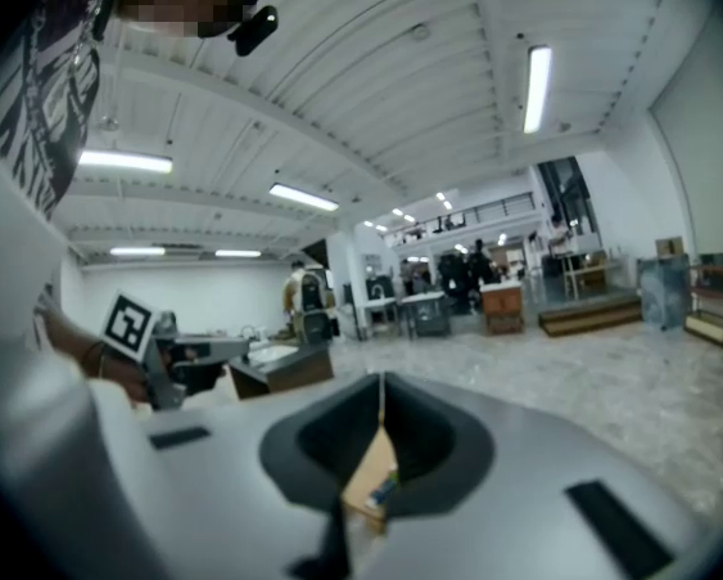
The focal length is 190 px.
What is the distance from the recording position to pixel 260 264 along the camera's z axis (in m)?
5.838

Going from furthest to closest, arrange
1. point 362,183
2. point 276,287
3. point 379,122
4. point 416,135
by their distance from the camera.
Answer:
point 276,287 → point 362,183 → point 416,135 → point 379,122

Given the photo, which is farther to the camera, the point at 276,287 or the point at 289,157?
the point at 276,287

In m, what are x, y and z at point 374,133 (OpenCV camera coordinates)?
(0.115, -1.896, 1.927)

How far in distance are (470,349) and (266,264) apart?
6.064 metres

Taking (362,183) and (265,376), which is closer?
(265,376)

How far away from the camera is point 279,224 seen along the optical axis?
4.290 m

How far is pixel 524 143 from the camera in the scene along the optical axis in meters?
1.930

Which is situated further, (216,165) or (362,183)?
(362,183)

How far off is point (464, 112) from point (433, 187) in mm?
1600

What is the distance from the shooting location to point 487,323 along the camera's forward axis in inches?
110.30

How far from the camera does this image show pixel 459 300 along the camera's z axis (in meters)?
4.048

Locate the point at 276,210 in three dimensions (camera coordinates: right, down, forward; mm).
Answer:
(-1663, -1515, 3444)

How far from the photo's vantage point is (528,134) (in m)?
1.711

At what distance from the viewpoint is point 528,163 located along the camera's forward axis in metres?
2.112

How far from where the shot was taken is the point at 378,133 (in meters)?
1.930

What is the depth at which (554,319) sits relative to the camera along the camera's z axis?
2033mm

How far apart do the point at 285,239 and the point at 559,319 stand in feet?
20.969

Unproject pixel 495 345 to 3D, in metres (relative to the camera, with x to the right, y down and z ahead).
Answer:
(1.845, 0.800, 2.281)

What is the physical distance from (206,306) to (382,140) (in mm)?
5760

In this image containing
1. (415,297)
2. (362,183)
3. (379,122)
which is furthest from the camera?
(415,297)

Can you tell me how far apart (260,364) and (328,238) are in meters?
4.390

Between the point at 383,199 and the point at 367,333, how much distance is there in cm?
296.5
